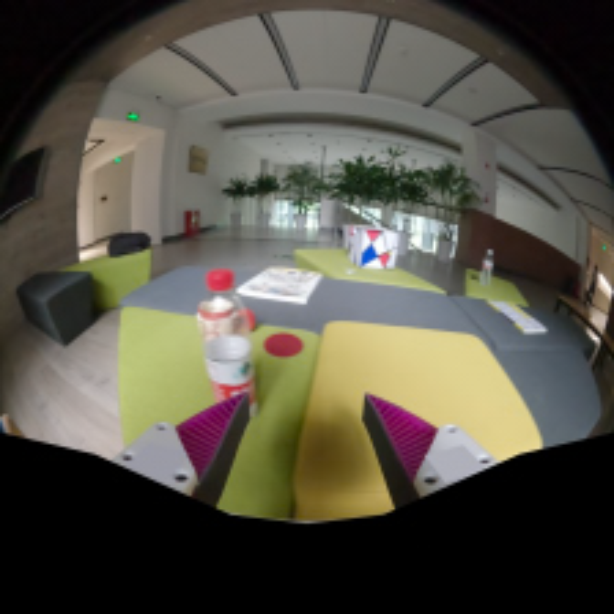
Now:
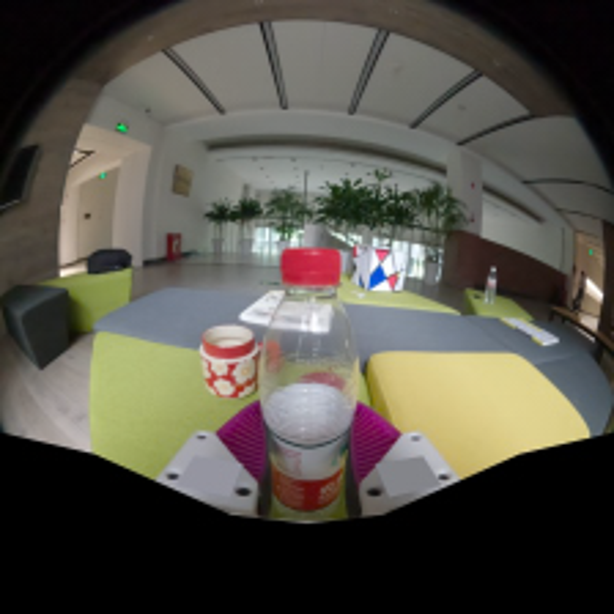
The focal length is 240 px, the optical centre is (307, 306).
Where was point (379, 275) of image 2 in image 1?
[371, 253]
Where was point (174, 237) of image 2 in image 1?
[192, 213]
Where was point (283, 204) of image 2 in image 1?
[300, 179]
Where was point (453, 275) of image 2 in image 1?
[466, 253]
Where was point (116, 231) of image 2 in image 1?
[134, 211]
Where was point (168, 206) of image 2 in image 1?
[185, 185]
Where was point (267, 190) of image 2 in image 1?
[285, 165]
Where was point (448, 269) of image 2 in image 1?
[461, 248]
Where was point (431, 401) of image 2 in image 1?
[353, 360]
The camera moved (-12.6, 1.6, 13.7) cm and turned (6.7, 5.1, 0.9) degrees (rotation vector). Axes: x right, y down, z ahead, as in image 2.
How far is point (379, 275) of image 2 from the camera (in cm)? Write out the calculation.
Same point in image 1: (371, 253)
Lens distortion: small
Without the rotation = (371, 253) rotated by (-6.7, -5.1, -0.9) degrees = (347, 282)
Disparity in x = 347 − 379 = -32 px
Pixels from centre = 347 − 307 = 40 px
Depth = (focal length × move right − pixels from centre × move ahead) / disparity = (240 × (-12.6) − 40 × 13.7) / (-32) = (-3024 − 548) / (-32) = -3572 / (-32) = 111.6 cm
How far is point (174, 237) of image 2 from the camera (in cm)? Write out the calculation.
Same point in image 1: (192, 213)
Lens distortion: too large to triangulate
Depth ≈ 450.1 cm
